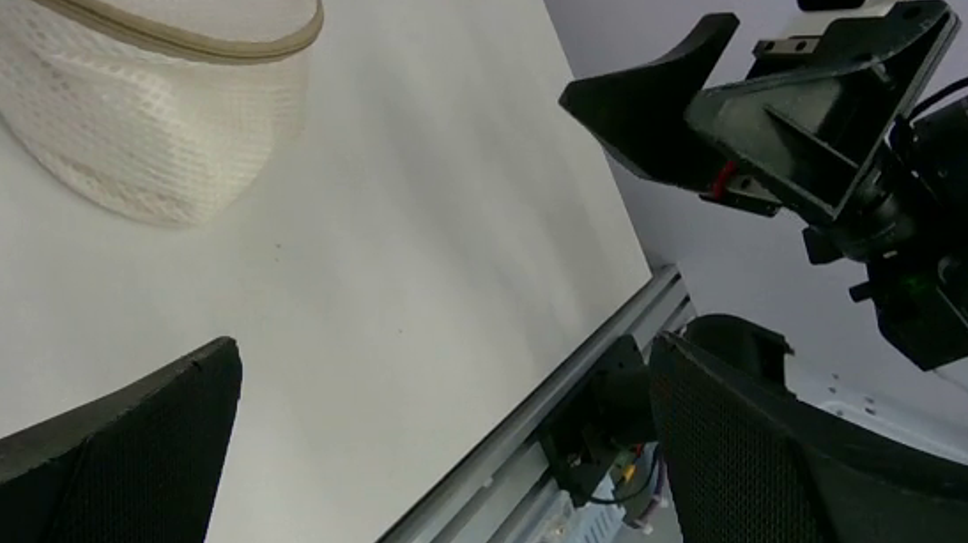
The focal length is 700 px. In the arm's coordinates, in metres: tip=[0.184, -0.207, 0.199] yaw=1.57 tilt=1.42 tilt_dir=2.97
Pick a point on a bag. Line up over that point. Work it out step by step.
Bag: at (135, 20)
Where the gripper would land: (67, 464)
Offset right in the picture ≈ -0.046 m, after correcting for the viewing angle (in raw pixels, the point is right of the landing spot)
Offset up in the picture ≈ 0.132 m
Picture right, in the arm's axes = (cos(yaw), sin(yaw)) = (cos(1.57), sin(1.57)) = (0.001, 1.000)
Picture up, in the arm's axes = (-sin(yaw), cos(yaw)) = (-1.000, 0.001)
Move = offset right × picture right + offset up × picture up = -0.046 × (0.001, 1.000) + 0.132 × (-1.000, 0.001) = (-0.132, -0.046) m
Goal = tip + move = (0.184, -0.207) + (-0.132, -0.046) = (0.052, -0.253) m
Length of the move = √((-0.132)² + (-0.046)²) = 0.140 m
Lined up to begin with (within 0.02 m)? 0.140 ≥ 0.02, so no
